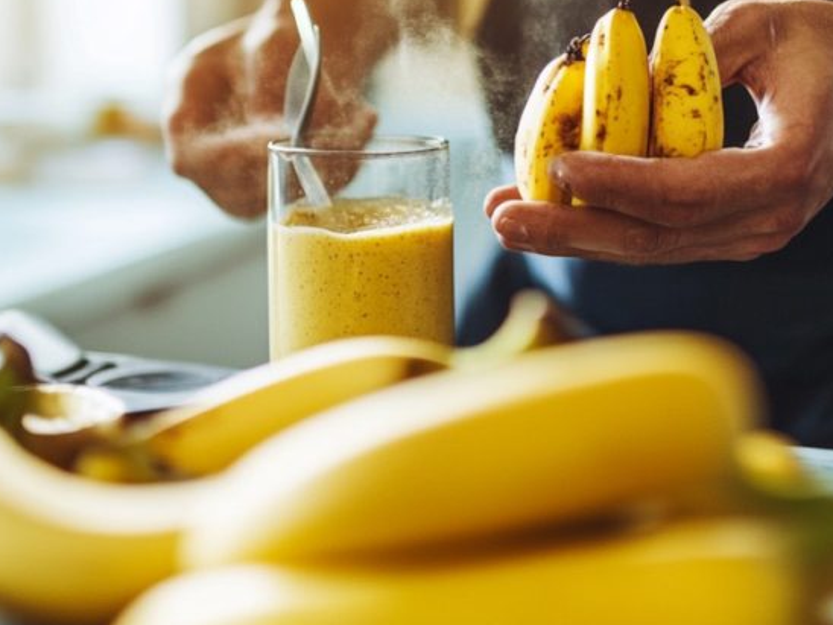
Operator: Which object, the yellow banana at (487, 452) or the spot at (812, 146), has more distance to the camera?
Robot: the spot at (812, 146)
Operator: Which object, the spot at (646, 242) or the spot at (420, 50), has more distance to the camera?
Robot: the spot at (420, 50)
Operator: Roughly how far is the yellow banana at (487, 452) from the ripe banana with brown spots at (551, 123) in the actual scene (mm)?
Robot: 352 millimeters
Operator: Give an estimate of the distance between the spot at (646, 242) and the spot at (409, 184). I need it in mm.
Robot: 113 millimeters
